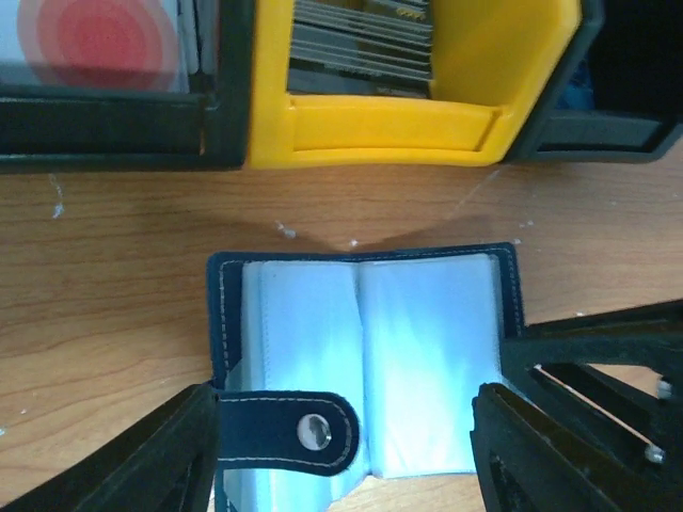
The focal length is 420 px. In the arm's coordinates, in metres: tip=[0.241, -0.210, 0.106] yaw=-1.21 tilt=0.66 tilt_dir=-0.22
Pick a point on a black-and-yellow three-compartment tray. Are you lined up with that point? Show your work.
Black-and-yellow three-compartment tray: pixel (374, 129)
Going straight down, the gripper lands at: (279, 371)
Error right in the image ≈ 0.035 m
Error up in the image ≈ 0.092 m
Image right, in the arm's axes = (cos(yaw), sin(yaw)) = (cos(-1.21), sin(-1.21)) = (0.353, -0.936)
Image up, in the arm's axes = (-sin(yaw), cos(yaw)) = (0.936, 0.353)
Move = error right × image right + error up × image up = 0.035 × (0.353, -0.936) + 0.092 × (0.936, 0.353) = (0.098, 0.000) m
Goal = tip + move = (0.241, -0.210) + (0.098, 0.000) = (0.339, -0.210) m
Distance to move = √(0.098² + 0.000²) = 0.098 m
Lined up (within 0.02 m)? 0.098 ≥ 0.02, so no
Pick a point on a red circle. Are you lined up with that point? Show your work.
Red circle: pixel (101, 43)
Going straight down, the gripper lands at: (279, 371)
Error right in the image ≈ -0.066 m
Error up in the image ≈ 0.125 m
Image right, in the arm's axes = (cos(yaw), sin(yaw)) = (cos(-1.21), sin(-1.21)) = (0.353, -0.936)
Image up, in the arm's axes = (-sin(yaw), cos(yaw)) = (0.936, 0.353)
Move = error right × image right + error up × image up = -0.066 × (0.353, -0.936) + 0.125 × (0.936, 0.353) = (0.094, 0.106) m
Goal = tip + move = (0.241, -0.210) + (0.094, 0.106) = (0.335, -0.104) m
Distance to move = √(0.094² + 0.106²) = 0.142 m
Lined up (within 0.02 m)? 0.142 ≥ 0.02, so no
